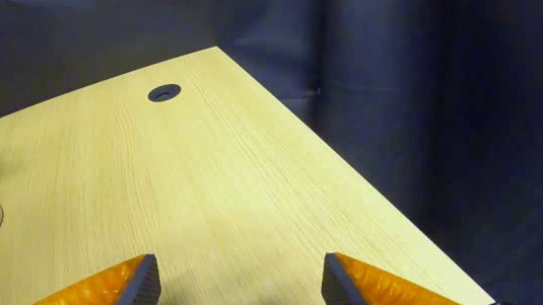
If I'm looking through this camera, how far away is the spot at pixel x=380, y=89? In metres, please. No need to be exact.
Its depth is about 0.56 m.
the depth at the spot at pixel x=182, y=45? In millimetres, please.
I'd say 594 mm.
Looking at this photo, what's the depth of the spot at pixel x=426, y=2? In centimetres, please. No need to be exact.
That's 43 cm.
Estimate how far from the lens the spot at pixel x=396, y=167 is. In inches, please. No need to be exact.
About 25 in.
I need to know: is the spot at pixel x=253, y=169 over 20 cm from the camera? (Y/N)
Y.
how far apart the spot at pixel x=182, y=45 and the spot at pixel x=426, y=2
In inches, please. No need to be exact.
Straight line: 18 in.
